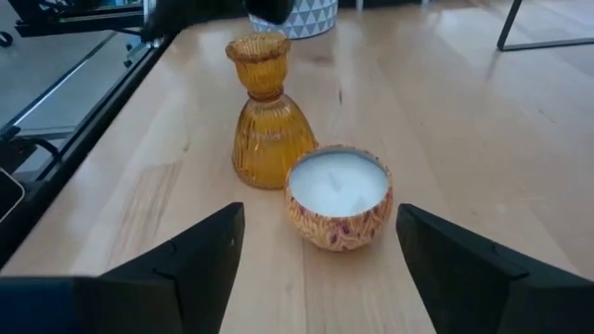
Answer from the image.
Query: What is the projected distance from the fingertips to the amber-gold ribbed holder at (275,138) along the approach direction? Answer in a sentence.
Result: For the fingertips to be even with the amber-gold ribbed holder at (275,138), the arm must advance 10.0 cm.
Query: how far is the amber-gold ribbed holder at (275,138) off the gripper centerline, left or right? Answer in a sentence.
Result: I need to move sideways to line up with the amber-gold ribbed holder at (275,138), and the move is 2.5 cm left.
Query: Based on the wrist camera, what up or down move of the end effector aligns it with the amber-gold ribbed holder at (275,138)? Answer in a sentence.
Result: Seen from the wrist camera, the amber-gold ribbed holder at (275,138) sits off the gripper axis vertically, at 0.2 cm up.
